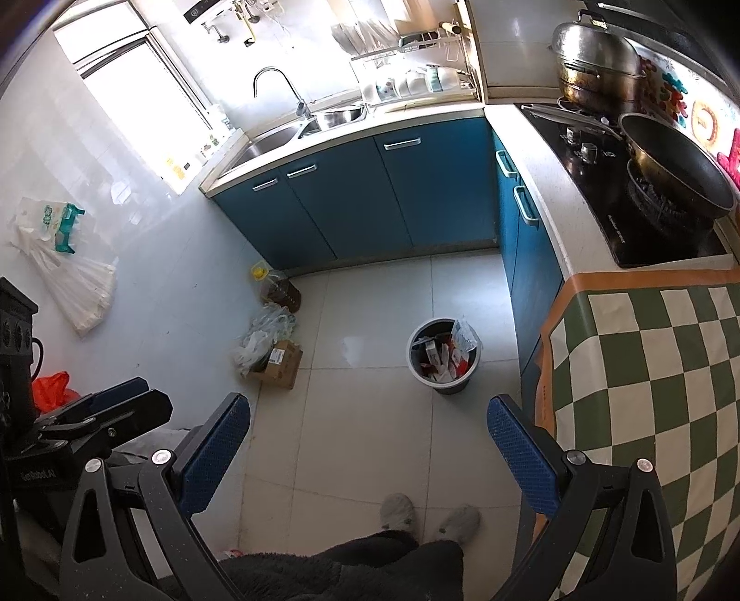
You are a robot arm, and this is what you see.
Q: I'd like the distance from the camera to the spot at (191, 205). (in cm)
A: 102.6 cm
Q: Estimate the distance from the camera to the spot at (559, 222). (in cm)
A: 41.1 cm
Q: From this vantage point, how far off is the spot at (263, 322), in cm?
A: 128.3 cm
